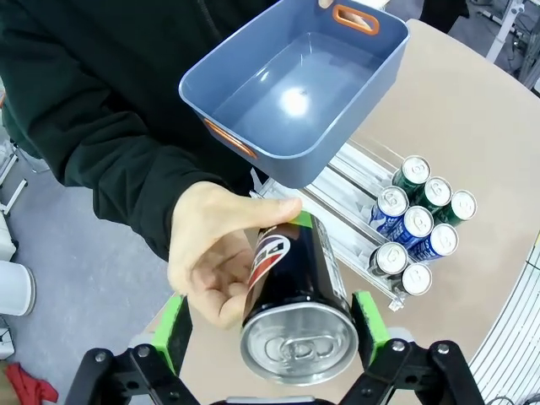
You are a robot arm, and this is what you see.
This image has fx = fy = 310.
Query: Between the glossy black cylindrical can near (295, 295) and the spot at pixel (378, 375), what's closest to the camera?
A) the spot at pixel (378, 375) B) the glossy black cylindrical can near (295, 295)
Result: A
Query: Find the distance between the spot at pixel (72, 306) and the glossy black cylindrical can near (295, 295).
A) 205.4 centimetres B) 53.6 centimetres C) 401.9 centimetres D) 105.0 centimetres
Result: A
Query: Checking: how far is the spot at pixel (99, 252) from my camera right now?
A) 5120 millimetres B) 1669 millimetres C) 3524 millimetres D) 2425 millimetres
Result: B
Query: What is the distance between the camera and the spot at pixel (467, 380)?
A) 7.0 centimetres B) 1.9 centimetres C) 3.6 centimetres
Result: A
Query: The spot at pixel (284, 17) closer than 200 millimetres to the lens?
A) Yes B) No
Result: B
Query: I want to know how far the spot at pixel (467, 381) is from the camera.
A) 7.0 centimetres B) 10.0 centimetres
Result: A
